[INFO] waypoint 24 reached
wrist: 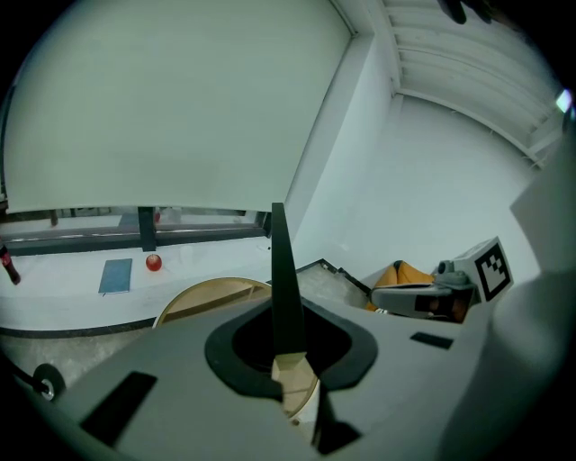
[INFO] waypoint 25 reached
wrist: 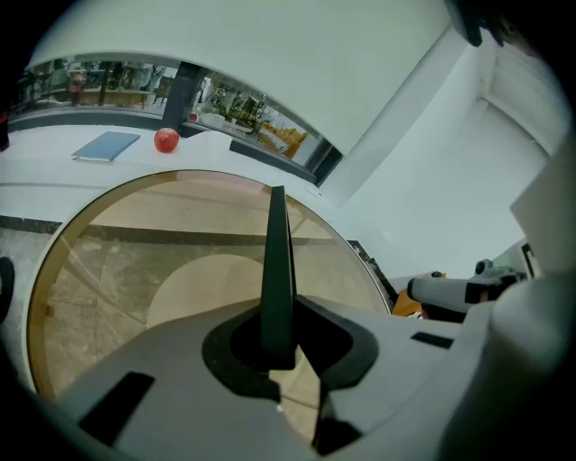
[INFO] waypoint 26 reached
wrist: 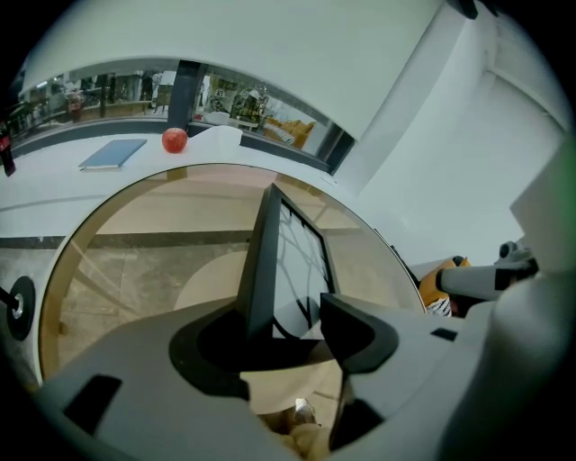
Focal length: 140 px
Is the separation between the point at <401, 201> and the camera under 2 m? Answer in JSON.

{"answer": true}

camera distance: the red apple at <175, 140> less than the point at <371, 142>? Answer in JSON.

{"answer": true}

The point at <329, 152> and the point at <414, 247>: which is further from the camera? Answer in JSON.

{"answer": "point at <414, 247>"}

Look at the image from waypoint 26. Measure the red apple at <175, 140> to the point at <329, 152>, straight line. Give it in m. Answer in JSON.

{"answer_m": 0.90}

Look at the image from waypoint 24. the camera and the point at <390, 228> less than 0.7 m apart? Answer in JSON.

{"answer": false}

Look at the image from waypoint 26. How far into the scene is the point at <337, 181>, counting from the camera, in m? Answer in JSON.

{"answer_m": 0.86}

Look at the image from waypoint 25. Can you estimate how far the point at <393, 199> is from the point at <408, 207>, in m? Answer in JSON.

{"answer_m": 0.38}

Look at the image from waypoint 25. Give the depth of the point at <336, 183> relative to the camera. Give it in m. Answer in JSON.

{"answer_m": 0.84}

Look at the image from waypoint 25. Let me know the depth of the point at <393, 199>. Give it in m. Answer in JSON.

{"answer_m": 1.07}

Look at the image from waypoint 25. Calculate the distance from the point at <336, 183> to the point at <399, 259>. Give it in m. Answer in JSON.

{"answer_m": 1.25}

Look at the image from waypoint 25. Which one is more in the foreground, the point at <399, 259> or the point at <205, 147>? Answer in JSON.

{"answer": "point at <205, 147>"}

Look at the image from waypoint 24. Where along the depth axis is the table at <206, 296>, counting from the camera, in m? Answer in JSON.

{"answer_m": 0.53}

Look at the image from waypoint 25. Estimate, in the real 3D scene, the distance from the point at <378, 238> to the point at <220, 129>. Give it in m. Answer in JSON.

{"answer_m": 1.82}

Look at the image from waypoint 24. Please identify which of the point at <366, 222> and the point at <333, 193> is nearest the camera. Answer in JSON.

{"answer": "point at <333, 193>"}

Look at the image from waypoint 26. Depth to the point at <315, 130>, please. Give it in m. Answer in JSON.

{"answer_m": 0.94}

